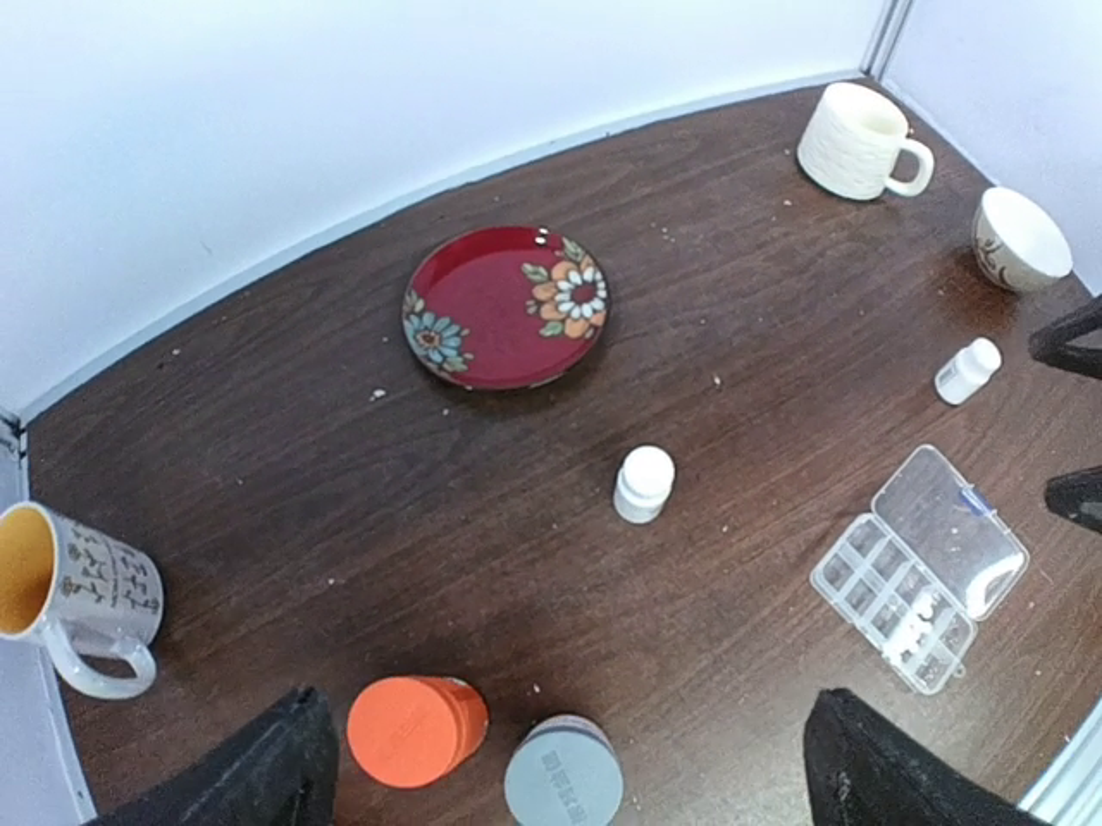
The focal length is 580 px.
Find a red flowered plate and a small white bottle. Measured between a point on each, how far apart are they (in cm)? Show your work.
Red flowered plate: pixel (507, 305), depth ≈ 44.1 cm
Small white bottle: pixel (644, 480), depth ≈ 32.8 cm
Gap in the image plane ≈ 15.5 cm
Depth gap = 44.1 − 32.8 = 11.3 cm
Total distance = √(gap in the image plane² + depth gap²) = √(15.5² + 11.3²) = 19.2 cm
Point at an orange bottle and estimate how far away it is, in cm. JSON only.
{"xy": [415, 727], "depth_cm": 22.8}
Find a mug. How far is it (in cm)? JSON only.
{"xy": [854, 138], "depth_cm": 45.0}
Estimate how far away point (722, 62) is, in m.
0.558
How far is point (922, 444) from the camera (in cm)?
40.2
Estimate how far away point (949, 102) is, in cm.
59.5
